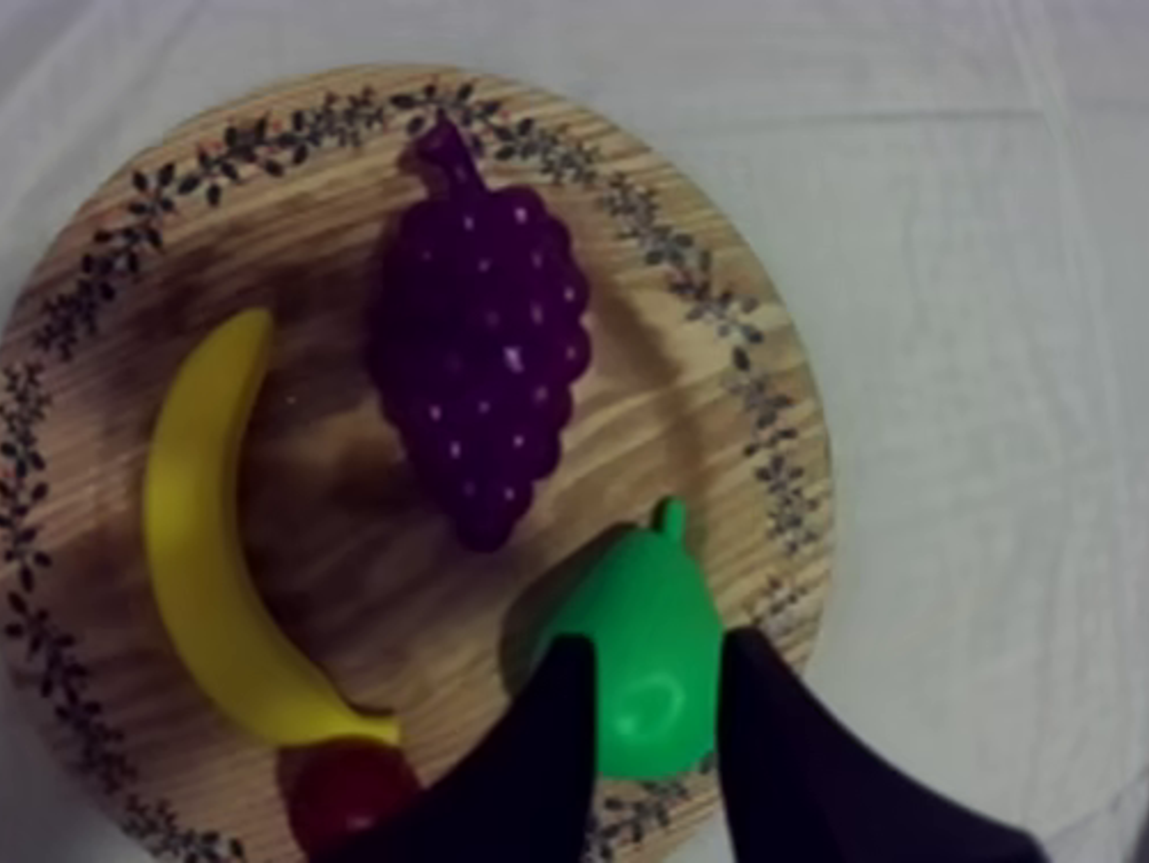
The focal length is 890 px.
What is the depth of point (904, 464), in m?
0.361
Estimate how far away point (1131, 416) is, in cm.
39.4
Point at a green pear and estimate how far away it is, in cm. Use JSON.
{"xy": [641, 652], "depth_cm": 27.2}
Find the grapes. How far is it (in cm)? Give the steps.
Position in the image: (478, 347)
Edge pixels: (429, 496), (521, 186)
Size in the image = sqrt((521 - 429)^2 + (496 - 186)^2) = 323 px
Real size: about 10.6 cm
Depth = focal length * real size / size in the image = 890 * 10.6 / 323 = 29.2 cm
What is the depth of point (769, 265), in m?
0.349
